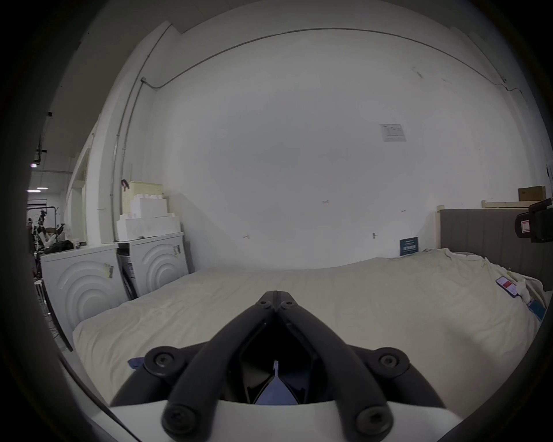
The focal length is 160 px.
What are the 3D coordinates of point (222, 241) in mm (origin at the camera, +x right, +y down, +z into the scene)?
(-468, 180, 1360)

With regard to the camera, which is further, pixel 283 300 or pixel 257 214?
pixel 257 214

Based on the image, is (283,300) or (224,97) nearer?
(283,300)

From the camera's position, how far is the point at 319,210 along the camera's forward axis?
45.51 inches

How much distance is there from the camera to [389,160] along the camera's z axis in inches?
39.49

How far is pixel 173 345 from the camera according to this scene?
0.367 m

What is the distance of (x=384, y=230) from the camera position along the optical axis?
104.4cm

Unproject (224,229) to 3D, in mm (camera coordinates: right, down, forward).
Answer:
(-441, 69, 1349)

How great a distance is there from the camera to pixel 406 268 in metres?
0.733

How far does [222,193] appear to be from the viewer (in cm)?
133.8

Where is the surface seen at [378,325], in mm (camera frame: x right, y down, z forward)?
(328, 338, 392)

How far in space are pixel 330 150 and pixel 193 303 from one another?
1.315 meters

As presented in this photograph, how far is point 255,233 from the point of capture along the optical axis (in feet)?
4.202

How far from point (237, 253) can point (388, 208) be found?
4.110 ft

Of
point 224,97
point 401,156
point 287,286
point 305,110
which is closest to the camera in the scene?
point 287,286

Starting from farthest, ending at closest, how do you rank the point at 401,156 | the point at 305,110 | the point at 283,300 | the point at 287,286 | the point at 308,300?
the point at 305,110, the point at 401,156, the point at 287,286, the point at 308,300, the point at 283,300

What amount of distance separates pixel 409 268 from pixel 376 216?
18.18 inches

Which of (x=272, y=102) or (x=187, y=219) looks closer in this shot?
(x=272, y=102)

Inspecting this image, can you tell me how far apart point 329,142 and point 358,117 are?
0.356 meters

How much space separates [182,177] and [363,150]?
1.654 m

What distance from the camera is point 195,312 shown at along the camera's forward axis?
1.948 feet

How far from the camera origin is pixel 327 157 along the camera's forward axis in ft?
3.683

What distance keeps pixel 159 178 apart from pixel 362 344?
217.1 centimetres
